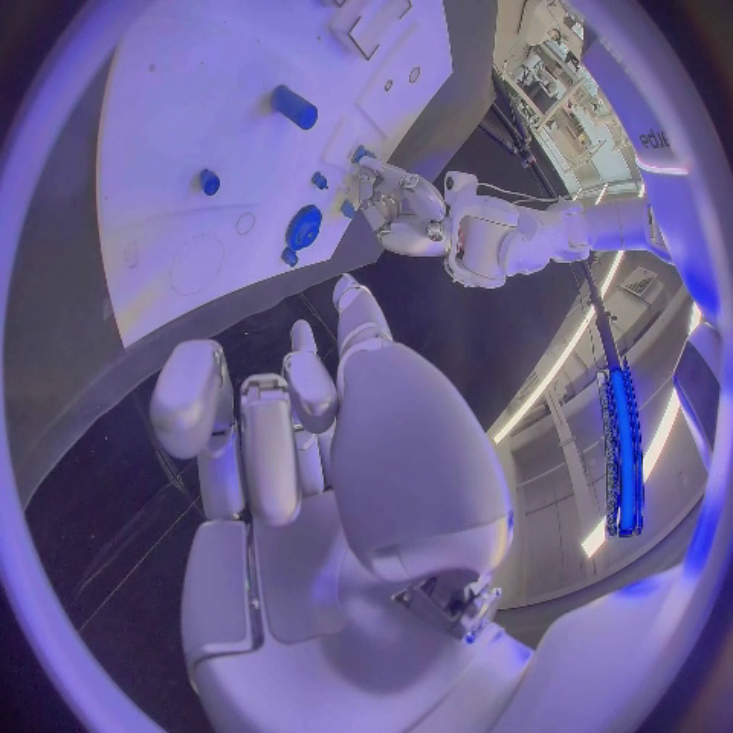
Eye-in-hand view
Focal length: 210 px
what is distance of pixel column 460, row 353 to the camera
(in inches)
39.8 in
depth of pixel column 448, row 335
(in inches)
39.2 in
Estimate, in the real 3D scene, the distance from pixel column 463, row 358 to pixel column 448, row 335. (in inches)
5.3 in
